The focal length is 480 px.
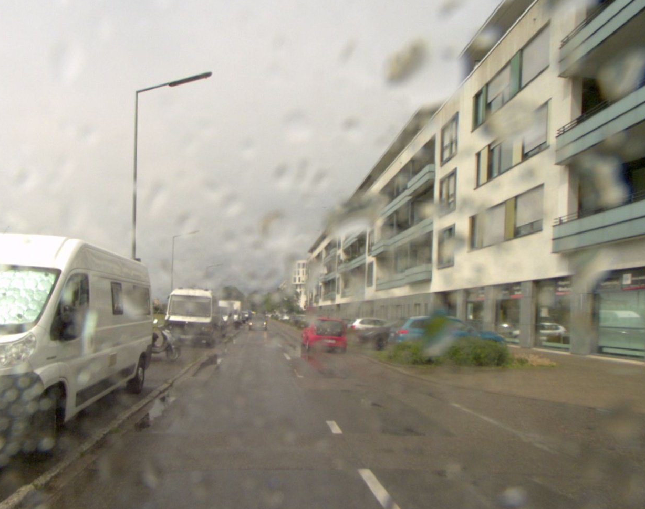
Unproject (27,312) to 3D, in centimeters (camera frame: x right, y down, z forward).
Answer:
(-296, 56, 432)

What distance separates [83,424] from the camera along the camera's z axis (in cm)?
542

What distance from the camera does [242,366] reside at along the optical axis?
14064 mm

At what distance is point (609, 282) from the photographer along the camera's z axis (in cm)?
1934

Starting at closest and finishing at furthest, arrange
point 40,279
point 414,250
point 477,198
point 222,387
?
point 40,279 < point 222,387 < point 477,198 < point 414,250

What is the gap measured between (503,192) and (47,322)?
25.6 m

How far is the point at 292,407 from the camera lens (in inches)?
323

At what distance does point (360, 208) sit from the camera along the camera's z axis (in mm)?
64103

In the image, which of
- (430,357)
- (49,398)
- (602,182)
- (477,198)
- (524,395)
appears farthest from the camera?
(477,198)

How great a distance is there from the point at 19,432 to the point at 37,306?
137 cm

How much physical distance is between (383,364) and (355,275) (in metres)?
51.8

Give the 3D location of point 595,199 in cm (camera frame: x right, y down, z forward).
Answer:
(1257, -237, 2590)

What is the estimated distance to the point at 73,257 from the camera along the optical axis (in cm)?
528

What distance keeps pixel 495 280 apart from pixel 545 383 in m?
14.6

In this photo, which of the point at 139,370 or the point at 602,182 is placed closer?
the point at 139,370

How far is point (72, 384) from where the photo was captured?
15.8 ft

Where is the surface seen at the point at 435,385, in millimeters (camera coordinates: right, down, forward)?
(2705, 3301, 12154)

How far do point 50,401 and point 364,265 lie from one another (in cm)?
5961

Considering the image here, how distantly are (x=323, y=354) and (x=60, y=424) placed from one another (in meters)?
14.1

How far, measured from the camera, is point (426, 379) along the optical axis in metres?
13.2

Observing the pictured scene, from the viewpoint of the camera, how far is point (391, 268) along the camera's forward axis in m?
52.8

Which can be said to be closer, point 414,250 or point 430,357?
point 430,357

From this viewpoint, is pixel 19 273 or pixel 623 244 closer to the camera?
pixel 19 273
